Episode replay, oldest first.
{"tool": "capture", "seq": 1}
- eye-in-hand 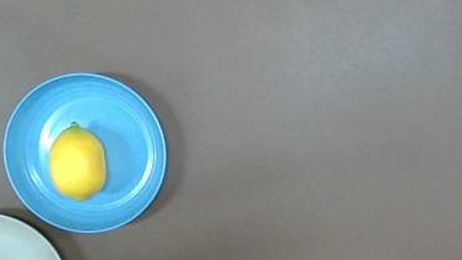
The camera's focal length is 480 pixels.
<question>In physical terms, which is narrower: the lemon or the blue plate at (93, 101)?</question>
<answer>lemon</answer>
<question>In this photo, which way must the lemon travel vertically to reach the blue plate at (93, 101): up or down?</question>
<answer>up</answer>
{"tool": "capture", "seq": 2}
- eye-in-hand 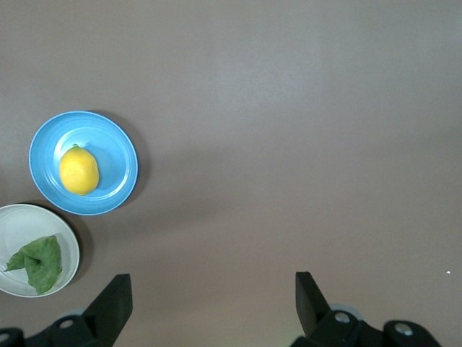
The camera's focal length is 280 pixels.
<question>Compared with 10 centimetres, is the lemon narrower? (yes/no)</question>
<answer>yes</answer>
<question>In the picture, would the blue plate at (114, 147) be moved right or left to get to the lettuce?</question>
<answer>left</answer>
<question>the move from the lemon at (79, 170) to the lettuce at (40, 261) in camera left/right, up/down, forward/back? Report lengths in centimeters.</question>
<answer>11.9 left, 18.0 down, 7.1 forward</answer>
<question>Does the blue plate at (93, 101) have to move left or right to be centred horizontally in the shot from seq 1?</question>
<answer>right</answer>
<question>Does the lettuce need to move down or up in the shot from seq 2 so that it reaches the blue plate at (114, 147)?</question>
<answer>up</answer>
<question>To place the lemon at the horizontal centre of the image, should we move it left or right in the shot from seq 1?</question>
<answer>right</answer>
